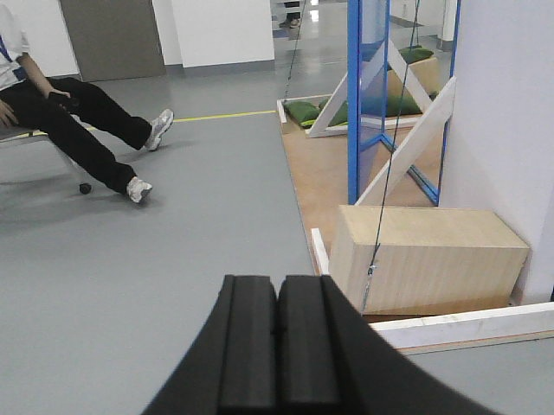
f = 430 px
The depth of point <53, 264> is 178cm.
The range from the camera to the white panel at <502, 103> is 128cm.
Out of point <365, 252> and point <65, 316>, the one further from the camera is point <65, 316>.
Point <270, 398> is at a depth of 8cm.
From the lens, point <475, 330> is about 122cm away.
